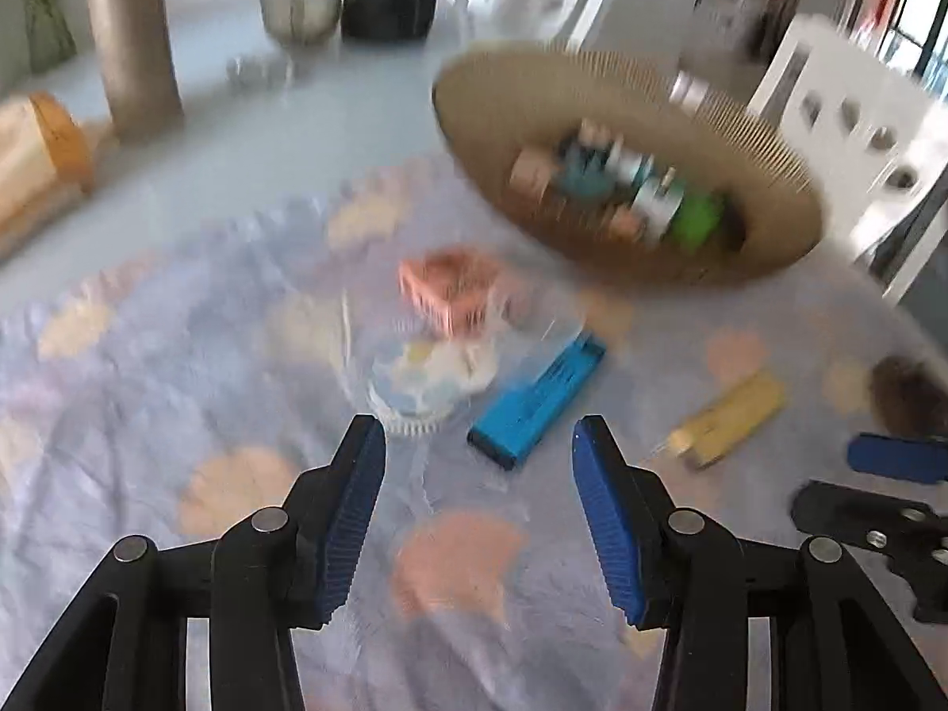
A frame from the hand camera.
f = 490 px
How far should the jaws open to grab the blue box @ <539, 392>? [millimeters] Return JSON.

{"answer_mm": 24}

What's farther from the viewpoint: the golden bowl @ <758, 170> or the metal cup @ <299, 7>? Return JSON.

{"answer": "metal cup"}

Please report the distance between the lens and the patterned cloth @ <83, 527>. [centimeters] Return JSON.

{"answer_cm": 14.3}

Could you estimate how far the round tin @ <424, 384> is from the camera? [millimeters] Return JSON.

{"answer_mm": 205}

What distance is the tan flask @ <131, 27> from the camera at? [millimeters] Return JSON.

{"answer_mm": 272}

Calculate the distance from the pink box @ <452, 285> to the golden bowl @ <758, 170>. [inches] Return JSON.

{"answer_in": 10.3}

